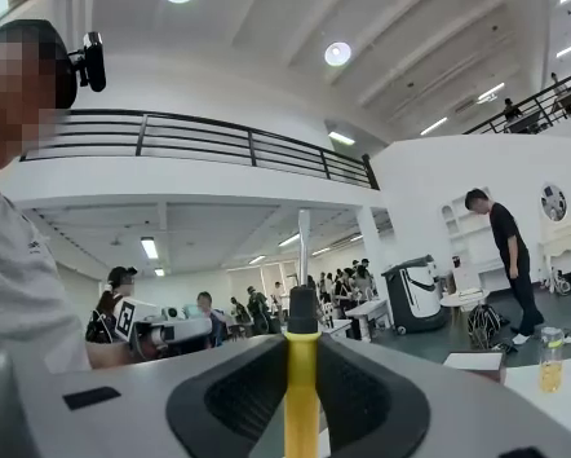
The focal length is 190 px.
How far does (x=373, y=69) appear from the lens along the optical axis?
4384 millimetres

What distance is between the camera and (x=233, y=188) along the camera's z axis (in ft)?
7.323

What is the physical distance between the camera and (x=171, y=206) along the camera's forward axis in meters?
2.468

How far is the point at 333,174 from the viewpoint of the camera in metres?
3.665

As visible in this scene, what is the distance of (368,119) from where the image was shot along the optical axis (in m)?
5.432

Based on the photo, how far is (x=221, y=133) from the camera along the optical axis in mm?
2620

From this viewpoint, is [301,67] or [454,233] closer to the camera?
[454,233]

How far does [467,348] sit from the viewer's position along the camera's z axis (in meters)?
1.348

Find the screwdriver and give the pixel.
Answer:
(300, 387)

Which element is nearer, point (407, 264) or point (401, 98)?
point (407, 264)

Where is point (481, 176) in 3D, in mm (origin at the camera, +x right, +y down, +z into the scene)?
(3210, -930, 2288)

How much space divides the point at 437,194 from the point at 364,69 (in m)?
4.198

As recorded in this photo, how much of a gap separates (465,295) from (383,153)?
3.654 metres

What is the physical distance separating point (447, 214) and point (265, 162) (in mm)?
3256

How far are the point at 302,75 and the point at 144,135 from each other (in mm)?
4221

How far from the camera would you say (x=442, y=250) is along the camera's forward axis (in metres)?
2.875

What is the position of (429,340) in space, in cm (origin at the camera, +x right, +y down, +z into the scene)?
(184.0, 144.1, 189.8)

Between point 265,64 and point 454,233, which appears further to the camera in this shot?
point 265,64
